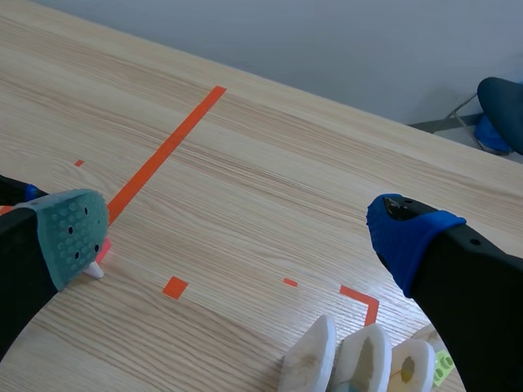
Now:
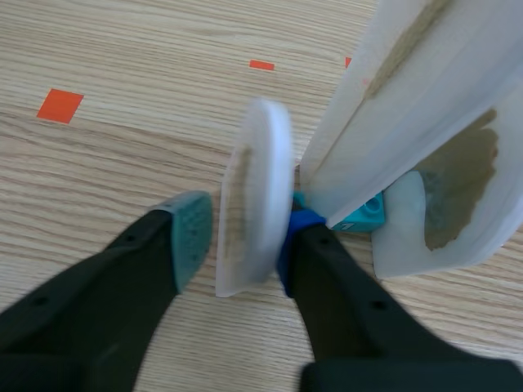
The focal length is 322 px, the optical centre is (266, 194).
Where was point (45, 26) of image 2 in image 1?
[177, 235]
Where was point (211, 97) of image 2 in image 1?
[257, 298]
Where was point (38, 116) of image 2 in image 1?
[163, 292]
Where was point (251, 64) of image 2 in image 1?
[284, 281]
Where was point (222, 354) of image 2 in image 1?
out of view
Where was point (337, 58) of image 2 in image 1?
[336, 285]
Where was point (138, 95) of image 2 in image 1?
[217, 289]
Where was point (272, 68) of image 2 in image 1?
[296, 285]
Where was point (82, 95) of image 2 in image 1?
[187, 283]
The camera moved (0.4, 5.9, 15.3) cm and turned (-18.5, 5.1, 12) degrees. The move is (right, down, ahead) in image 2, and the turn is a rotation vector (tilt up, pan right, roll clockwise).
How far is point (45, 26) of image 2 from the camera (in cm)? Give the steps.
Match in image 1: (177, 235)
Lens distortion: small
Corrected for the turn = (177, 235) rotated by (18.5, -5.1, -12) degrees = (145, 152)
Parallax in y = 152 − 26 = 126 px
Pixels from centre = 152 − 194 = -42 px
Depth = (focal length × move down − pixels from centre × move ahead) ÷ parallax = (322 × 5.9 − (-42) × 15.3) ÷ 126 = (1899.8 − (-642.6)) ÷ 126 = 2542.4 ÷ 126 = 20.2 cm
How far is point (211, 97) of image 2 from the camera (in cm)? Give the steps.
Match in image 1: (257, 298)
Lens distortion: small
Corrected for the turn = (257, 298) rotated by (18.5, -5.1, -12) degrees = (240, 194)
Parallax in y = 194 − 97 = 97 px
Pixels from centre = 194 − 194 = 0 px
Depth = (focal length × move down − pixels from centre × move ahead) ÷ parallax = (322 × 5.9 − 0 × 15.3) ÷ 97 = (1899.8 − 0) ÷ 97 = 1899.8 ÷ 97 = 19.6 cm
